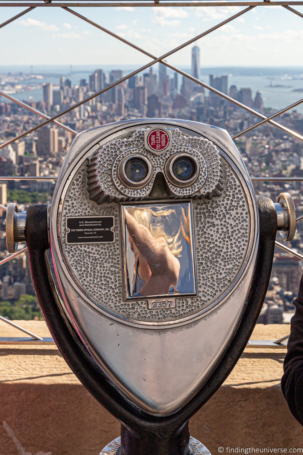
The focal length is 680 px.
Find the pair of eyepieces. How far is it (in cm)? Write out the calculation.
Location: (172, 169)
Endpoints: (118, 171), (198, 168)
Size in the image = √((198 - 118)² + (171 - 168)²) = 80 px
Actual size ≈ 11.3 cm
Depth = focal length · actual size / size in the image = 680 · 11.3 / 80 = 96.1 cm
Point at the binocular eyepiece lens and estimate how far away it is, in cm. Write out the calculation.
Location: (182, 169)
Endpoints: (165, 166), (198, 173)
Size in the image = √((198 - 165)² + (173 - 166)²) = 34 px
Actual size ≈ 4.7 cm
Depth = focal length · actual size / size in the image = 680 · 4.7 / 34 = 94.0 cm
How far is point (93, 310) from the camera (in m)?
0.944
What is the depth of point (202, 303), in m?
0.953
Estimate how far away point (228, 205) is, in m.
0.975
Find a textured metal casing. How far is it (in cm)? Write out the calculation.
Location: (138, 339)
Endpoints: (145, 119), (161, 415)
Size in the image = √((161 - 145)² + (415 - 119)²) = 296 px
Actual size ≈ 41.3 cm
Depth = focal length · actual size / size in the image = 680 · 41.3 / 296 = 94.9 cm
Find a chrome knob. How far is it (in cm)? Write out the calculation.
Location: (14, 227)
Endpoints: (13, 252), (15, 203)
Size in the image = √((15 - 13)² + (252 - 203)²) = 49 px
Actual size ≈ 7.2 cm
Depth = focal length · actual size / size in the image = 680 · 7.2 / 49 = 99.9 cm
